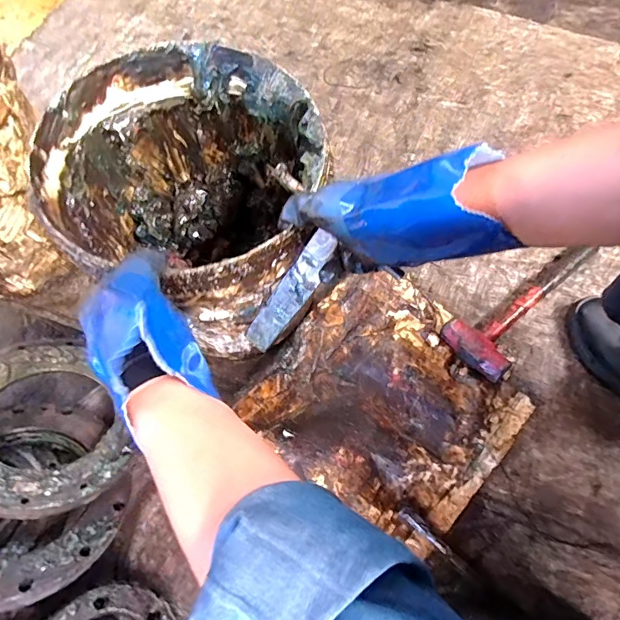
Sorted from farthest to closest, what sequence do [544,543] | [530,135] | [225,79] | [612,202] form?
[530,135] → [544,543] → [225,79] → [612,202]

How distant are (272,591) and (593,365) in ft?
2.129

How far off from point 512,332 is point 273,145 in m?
0.466

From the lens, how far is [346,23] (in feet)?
3.108

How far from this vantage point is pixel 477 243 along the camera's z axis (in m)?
0.324

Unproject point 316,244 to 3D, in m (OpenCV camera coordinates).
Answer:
(0.006, -0.066, 0.429)

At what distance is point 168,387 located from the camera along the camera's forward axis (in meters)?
0.265

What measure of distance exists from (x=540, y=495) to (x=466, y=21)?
930 millimetres

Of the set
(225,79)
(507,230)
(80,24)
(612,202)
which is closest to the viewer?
(612,202)

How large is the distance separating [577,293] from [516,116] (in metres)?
0.378

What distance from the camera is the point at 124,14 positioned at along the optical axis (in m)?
1.000

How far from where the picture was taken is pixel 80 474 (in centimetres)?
52.3

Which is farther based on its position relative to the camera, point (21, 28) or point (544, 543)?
point (21, 28)

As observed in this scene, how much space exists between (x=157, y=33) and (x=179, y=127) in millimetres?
590

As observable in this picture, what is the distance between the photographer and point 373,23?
94.4 cm

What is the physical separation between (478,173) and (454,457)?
424 millimetres

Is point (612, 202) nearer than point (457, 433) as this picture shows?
Yes

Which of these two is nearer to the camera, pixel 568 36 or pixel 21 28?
pixel 568 36

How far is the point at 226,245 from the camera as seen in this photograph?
0.689 meters

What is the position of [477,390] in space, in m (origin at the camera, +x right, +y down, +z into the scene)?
(0.248, 0.120, 0.634)

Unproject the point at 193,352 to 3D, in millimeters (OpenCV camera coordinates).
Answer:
(-84, 30, 309)

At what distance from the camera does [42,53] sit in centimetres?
94.6

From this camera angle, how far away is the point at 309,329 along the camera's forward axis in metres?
0.675
